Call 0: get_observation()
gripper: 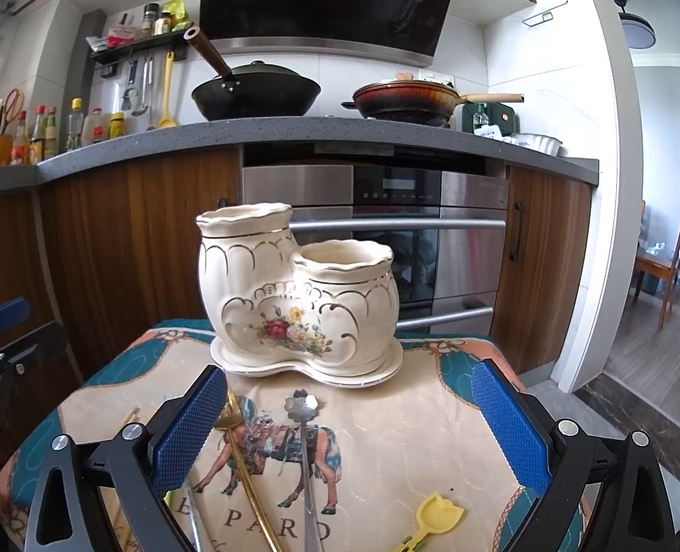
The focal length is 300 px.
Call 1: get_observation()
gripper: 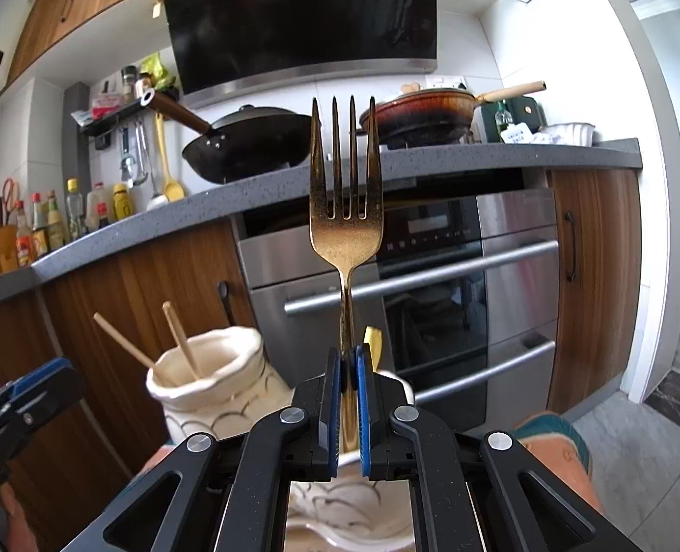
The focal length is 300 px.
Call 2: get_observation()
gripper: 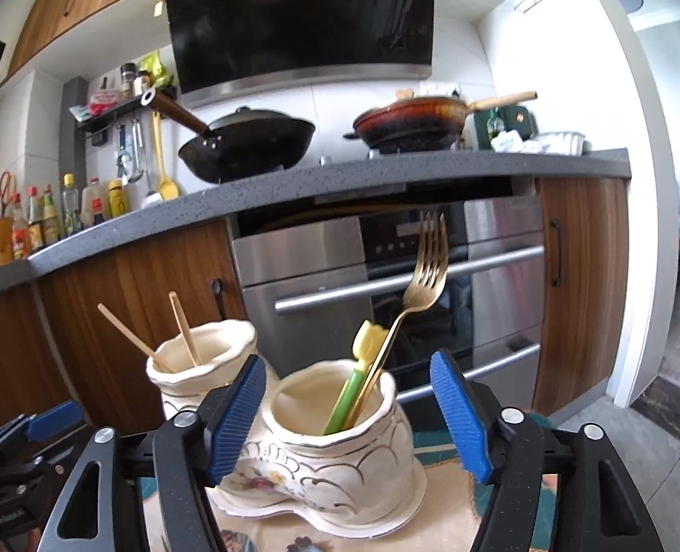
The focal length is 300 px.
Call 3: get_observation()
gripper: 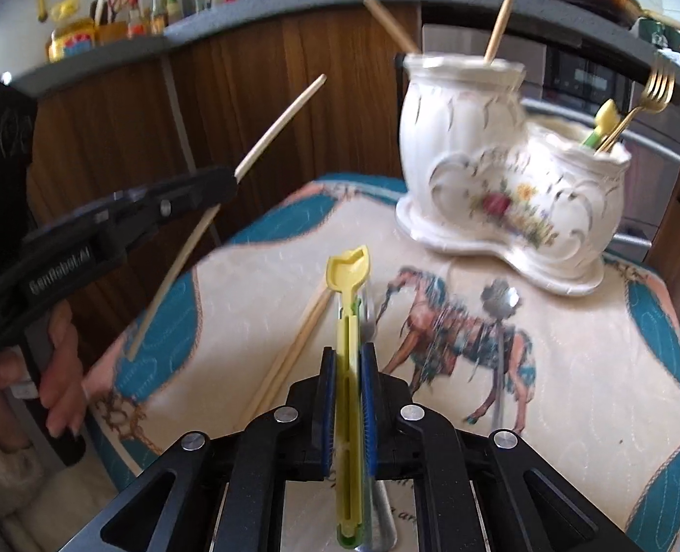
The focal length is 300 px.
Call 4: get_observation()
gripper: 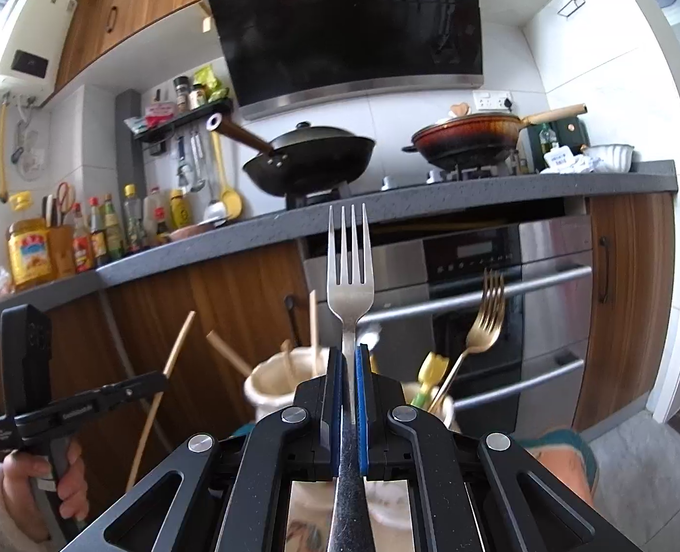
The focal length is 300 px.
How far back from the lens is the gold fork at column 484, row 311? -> It's roughly 20.7cm from the lens.
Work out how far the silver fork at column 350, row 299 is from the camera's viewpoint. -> 14.4cm.
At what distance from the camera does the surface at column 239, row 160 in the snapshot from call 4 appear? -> Roughly 100.4cm from the viewpoint.
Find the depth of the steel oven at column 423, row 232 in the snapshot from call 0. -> Estimated at 60.5cm.
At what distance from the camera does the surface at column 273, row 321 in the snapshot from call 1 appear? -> About 45.9cm from the camera.
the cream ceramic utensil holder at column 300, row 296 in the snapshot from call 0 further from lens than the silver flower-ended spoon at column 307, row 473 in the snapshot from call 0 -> yes
